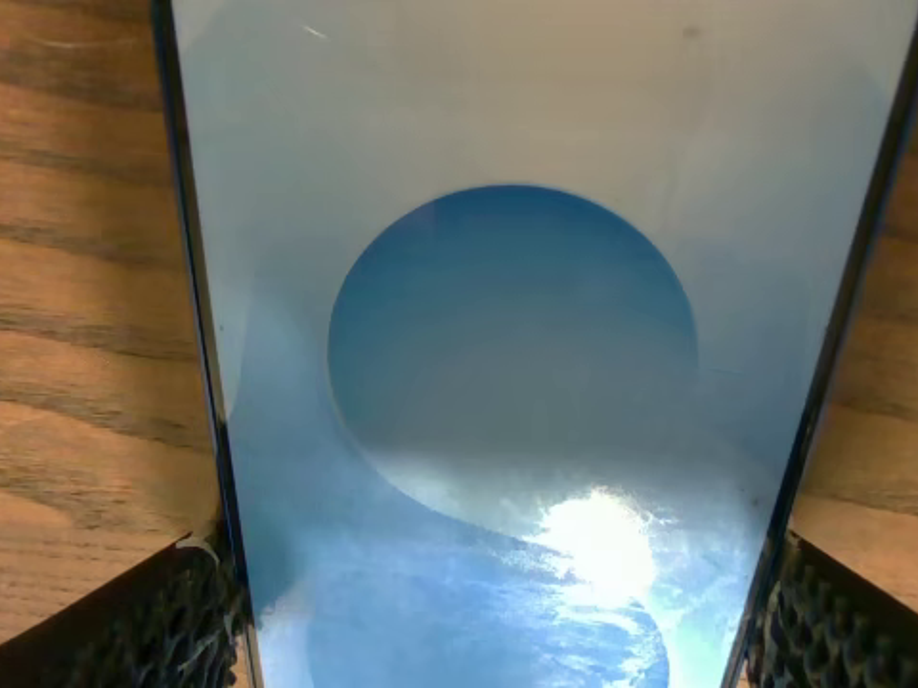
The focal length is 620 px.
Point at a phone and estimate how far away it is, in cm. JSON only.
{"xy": [530, 197], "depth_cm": 7.1}
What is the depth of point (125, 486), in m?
0.092
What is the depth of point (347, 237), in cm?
7.3
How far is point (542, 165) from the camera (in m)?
0.070
